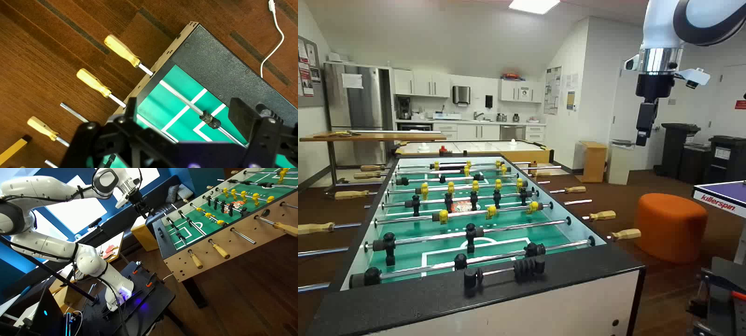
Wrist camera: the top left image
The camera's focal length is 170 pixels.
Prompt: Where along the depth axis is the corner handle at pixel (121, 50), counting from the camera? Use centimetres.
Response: roughly 50.0 centimetres

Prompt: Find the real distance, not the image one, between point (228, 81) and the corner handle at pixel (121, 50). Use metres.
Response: roughly 0.320 metres

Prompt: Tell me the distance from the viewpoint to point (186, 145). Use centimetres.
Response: roughly 9.5 centimetres

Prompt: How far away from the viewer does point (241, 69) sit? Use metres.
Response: roughly 0.465 metres

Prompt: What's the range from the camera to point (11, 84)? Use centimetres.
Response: roughly 146.3 centimetres

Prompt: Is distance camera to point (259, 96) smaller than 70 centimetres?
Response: yes

